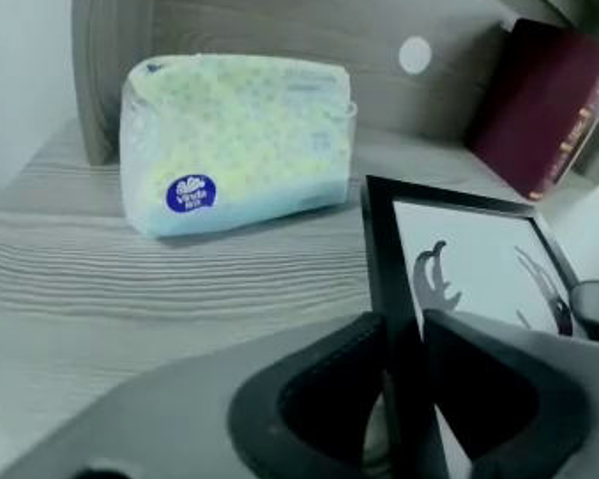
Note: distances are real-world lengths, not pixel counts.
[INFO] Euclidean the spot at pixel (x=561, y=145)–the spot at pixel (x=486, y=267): 9.5 inches
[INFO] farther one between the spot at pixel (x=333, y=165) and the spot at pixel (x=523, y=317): The spot at pixel (x=333, y=165)
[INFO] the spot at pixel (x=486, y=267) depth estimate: 5.0 inches
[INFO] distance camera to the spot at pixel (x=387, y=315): 4.6 inches
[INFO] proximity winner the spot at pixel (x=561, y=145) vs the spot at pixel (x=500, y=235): The spot at pixel (x=500, y=235)
